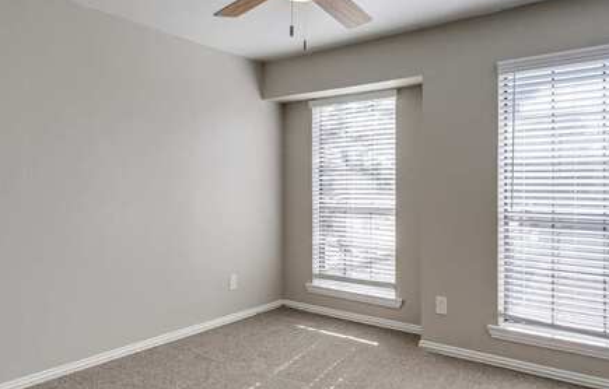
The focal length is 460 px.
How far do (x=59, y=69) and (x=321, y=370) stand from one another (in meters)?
2.60

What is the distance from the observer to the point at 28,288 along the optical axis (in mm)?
2884

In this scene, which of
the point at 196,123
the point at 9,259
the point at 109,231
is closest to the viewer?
the point at 9,259

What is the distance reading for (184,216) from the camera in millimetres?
3809

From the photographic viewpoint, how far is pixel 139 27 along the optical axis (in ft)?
11.3

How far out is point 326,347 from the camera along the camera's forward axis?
11.4 ft

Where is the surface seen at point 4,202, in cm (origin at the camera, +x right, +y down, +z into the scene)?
(-175, 4, 277)

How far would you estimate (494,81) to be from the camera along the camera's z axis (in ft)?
10.3

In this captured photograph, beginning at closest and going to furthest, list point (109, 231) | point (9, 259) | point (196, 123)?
point (9, 259) → point (109, 231) → point (196, 123)

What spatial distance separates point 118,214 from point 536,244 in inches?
114

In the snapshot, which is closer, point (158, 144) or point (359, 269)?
point (158, 144)

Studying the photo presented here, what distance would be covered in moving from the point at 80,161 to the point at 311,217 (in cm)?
216

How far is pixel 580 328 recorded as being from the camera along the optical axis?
284 centimetres

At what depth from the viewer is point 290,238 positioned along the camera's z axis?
4.72 metres

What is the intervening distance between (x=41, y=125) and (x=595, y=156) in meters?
3.43

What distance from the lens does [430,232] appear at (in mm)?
3453

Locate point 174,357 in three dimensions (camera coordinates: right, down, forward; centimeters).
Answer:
(-92, 115, 331)

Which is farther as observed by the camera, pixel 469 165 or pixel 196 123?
pixel 196 123

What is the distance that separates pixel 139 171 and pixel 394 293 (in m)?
2.33

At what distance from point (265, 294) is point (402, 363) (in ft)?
5.77

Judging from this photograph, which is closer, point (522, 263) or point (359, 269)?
point (522, 263)

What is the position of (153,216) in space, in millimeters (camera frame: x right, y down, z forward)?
(-1153, 165, 3577)

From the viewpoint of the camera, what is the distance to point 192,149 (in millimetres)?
3868
